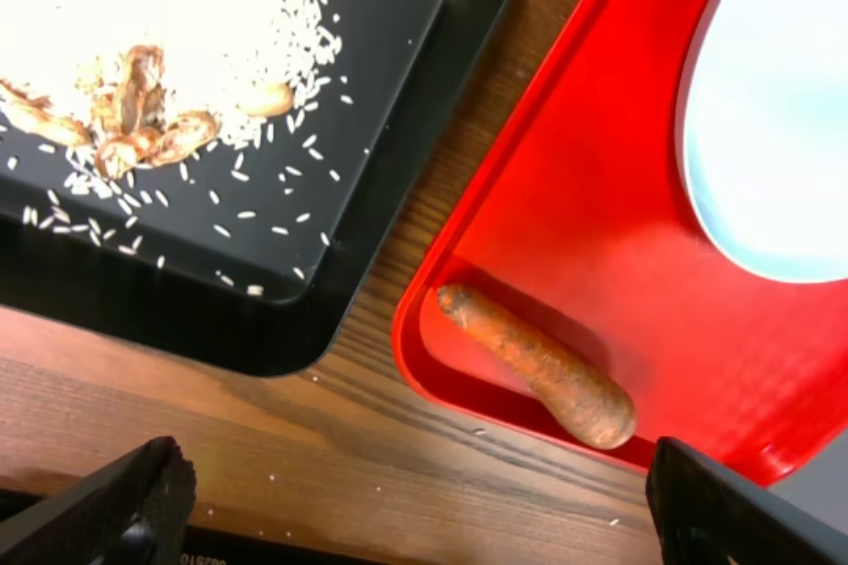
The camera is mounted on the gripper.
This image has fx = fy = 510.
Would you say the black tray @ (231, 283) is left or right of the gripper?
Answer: left
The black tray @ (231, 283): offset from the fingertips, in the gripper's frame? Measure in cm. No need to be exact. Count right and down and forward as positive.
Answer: (-8, 2, 12)
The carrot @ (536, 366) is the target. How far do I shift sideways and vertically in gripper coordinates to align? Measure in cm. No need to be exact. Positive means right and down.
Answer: (5, 7)
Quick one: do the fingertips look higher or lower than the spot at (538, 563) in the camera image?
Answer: higher
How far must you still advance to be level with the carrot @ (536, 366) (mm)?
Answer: 124
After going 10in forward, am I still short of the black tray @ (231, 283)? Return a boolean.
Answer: false
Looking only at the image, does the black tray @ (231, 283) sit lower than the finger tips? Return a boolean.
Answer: false
